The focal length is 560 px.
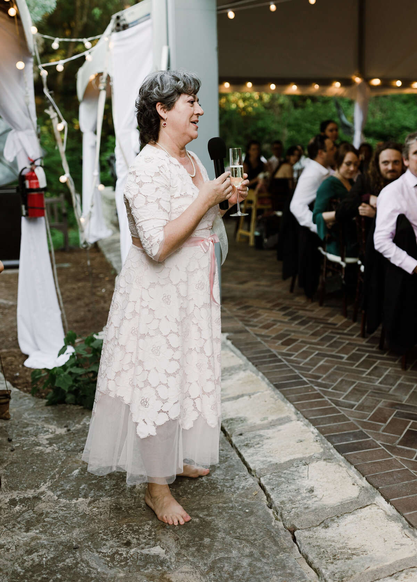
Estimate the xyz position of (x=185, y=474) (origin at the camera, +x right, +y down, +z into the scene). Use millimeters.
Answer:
(-110, 874, 2658)

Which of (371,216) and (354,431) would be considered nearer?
(354,431)

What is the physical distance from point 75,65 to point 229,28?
9.54 meters

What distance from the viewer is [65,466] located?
2771 mm

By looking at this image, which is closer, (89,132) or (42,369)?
(42,369)

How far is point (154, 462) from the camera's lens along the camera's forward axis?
2256 mm

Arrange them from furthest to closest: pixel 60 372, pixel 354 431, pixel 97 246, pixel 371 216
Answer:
pixel 97 246, pixel 371 216, pixel 60 372, pixel 354 431

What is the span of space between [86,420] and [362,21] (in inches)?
328

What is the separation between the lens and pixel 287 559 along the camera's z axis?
2.05m

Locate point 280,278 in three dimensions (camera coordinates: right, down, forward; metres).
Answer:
(0.88, -0.15, 6.82)

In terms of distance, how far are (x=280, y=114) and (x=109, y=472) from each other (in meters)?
20.3

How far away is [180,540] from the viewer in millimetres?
2186

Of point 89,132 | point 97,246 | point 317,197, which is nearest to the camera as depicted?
point 317,197

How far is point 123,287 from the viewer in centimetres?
228

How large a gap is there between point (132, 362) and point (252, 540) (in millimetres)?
834

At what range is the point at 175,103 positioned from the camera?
2.10 metres

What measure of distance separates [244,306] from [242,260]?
2481mm

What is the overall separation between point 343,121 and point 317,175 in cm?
662

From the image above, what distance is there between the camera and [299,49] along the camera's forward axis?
29.3 ft

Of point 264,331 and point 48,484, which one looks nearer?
point 48,484

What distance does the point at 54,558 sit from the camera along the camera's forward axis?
2.10 m

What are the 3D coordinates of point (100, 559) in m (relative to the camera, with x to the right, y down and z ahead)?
(-0.40, 1.00, 2.08)

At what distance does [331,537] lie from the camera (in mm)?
2109
